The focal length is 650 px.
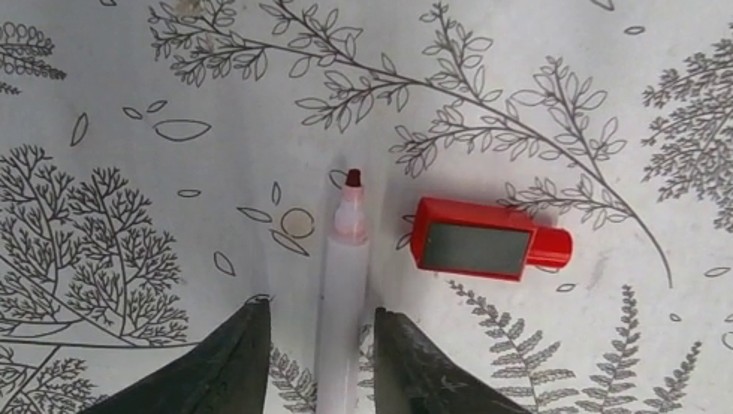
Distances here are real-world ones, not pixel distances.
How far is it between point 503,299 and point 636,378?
0.151 feet

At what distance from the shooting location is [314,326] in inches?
6.00

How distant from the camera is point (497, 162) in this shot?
0.142 meters

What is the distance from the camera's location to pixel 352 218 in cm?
13.9

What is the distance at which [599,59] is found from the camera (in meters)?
0.137

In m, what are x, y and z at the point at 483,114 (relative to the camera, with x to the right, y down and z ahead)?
(0.024, -0.019, 0.138)

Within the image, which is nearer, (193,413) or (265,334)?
(193,413)

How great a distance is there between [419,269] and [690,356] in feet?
0.254

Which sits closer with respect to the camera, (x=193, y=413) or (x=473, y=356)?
(x=193, y=413)

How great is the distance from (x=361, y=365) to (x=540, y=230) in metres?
0.054

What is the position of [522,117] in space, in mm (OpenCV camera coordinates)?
(33, -19, 139)

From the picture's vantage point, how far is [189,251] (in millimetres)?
142

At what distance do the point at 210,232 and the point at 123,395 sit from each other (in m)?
0.056

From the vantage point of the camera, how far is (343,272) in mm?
145

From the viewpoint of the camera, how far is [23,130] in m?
0.128

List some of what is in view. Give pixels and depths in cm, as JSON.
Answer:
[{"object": "red pen cap", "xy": [491, 242], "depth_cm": 13.6}, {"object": "white pen", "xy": [341, 329], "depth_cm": 15.0}]

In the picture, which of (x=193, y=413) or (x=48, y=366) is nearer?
(x=193, y=413)

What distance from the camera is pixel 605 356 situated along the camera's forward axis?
165mm
